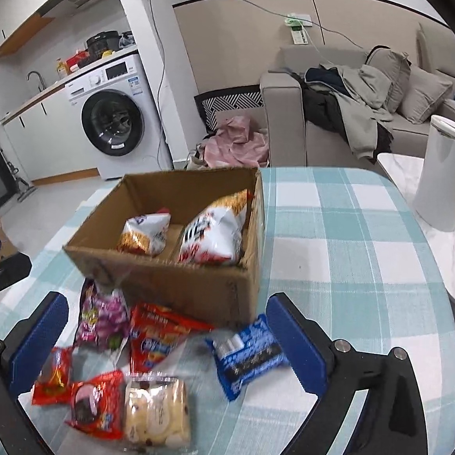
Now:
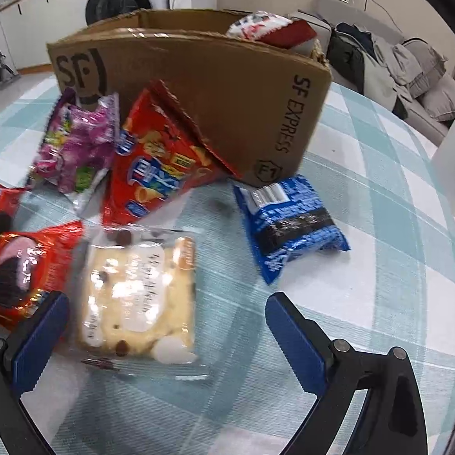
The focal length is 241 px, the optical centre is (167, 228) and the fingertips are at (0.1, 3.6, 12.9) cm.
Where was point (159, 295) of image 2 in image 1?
[166, 414]
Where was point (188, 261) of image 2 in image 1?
[181, 395]
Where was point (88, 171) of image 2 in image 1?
[116, 337]
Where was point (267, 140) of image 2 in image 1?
[224, 311]
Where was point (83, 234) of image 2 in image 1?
[122, 377]
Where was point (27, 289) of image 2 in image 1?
[96, 413]
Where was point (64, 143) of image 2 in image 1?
[96, 324]
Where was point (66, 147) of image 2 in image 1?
[98, 328]
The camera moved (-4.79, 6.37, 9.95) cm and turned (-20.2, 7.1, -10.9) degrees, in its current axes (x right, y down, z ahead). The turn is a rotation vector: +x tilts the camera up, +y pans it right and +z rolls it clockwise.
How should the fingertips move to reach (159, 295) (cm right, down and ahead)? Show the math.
Same point in image 1: (166, 414)
Lens distortion: too large to triangulate
Estimated depth ~ 12.3 cm
Right of the camera = (x - centre x) * depth / focal length = (159 - 167) * 12.3 / 241 = -0.4 cm
Down from the camera = (y - centre y) * depth / focal length = (295 - 228) * 12.3 / 241 = 3.4 cm
From the fingertips = (right, down, depth) - fingertips = (-0.4, 3.4, 12.3) - (0.1, 3.6, 12.9) = (-0.5, -0.2, -0.6) cm
Between the fingers? yes
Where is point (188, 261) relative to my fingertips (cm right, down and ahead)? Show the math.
Same point in image 1: (181, 395)
Lens distortion: noticeable, but triangulation still works here
Corrected for the turn = (181, 395) rotated by (20.2, -7.1, 10.9) degrees = (131, 289)
Shift in x = 131 - 188 = -57 px
Pixels from centre = 131 - 167 = -36 px
Depth = (focal length * move right - pixels from centre * move ahead) / shift = (241 * (-4.79) - (-36) * 9.95) / (-57) = (-1154.39 - (-358.2)) / (-57) = -796.19 / (-57) = 14.0 cm
Right of the camera = (x - centre x) * depth / focal length = (188 - 167) * 14.0 / 241 = 1.2 cm
Down from the camera = (y - centre y) * depth / focal length = (261 - 228) * 14.0 / 241 = 1.9 cm
From the fingertips = (right, down, depth) - fingertips = (1.2, 1.9, 14.0) - (0.1, 3.6, 12.9) = (1.1, -1.7, 1.1) cm
Between the fingers? maybe
